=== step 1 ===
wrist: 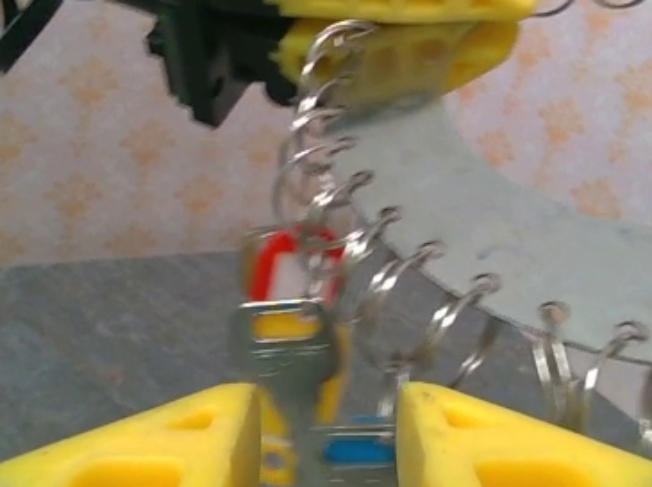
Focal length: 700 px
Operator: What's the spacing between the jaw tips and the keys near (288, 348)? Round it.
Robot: 2 inches
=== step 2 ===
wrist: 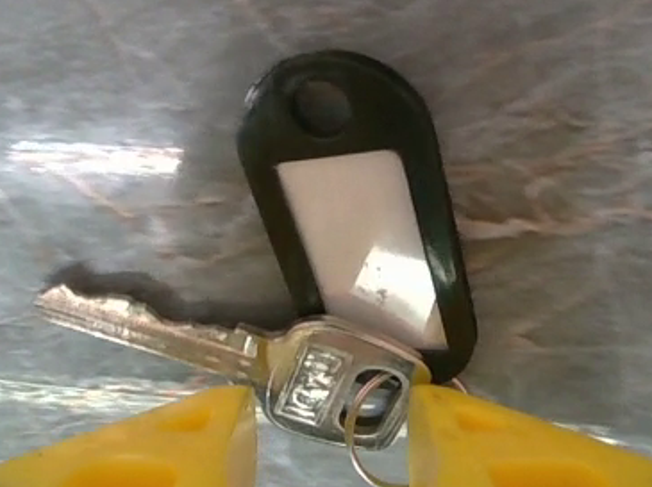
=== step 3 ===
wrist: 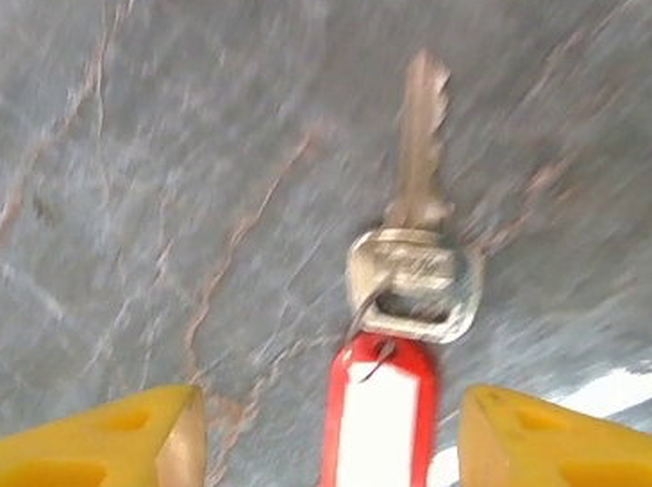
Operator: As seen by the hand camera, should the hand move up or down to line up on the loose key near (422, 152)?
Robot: up
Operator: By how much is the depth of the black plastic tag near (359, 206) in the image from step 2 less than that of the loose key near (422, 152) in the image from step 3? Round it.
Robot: 2 inches
